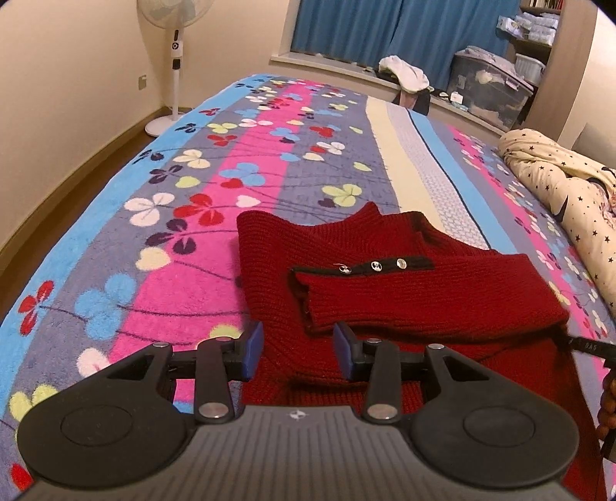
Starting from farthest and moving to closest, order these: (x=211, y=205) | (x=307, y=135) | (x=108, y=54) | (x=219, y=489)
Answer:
(x=108, y=54) → (x=307, y=135) → (x=211, y=205) → (x=219, y=489)

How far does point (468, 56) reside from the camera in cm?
152.8

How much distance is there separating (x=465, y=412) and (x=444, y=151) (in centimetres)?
99.2

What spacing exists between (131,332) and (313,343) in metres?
0.165

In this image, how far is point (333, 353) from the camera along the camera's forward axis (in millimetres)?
226

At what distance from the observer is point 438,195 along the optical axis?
565mm

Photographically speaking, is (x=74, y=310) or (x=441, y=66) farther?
(x=441, y=66)

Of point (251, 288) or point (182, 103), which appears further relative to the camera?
point (182, 103)

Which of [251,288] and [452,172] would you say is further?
[452,172]

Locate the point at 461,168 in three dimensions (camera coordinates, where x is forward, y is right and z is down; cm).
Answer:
(76.0, 50.0, -28.1)

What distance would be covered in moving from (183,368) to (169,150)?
0.497m

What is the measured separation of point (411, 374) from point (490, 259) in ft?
1.197

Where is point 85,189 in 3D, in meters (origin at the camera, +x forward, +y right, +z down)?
(1.093, -1.063, -0.344)

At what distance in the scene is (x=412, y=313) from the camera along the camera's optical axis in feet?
0.863

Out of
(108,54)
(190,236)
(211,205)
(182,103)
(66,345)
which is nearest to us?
(66,345)

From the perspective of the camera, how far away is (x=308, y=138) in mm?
622

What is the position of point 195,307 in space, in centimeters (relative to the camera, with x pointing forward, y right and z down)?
(26.0, -10.1, 4.6)

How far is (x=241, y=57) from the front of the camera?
148.2 cm

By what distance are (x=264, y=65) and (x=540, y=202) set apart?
5.656 ft

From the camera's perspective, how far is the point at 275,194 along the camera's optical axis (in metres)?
0.426

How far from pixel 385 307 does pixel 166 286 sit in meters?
0.218

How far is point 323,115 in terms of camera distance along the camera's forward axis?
78.0 centimetres

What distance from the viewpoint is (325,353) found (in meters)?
0.225
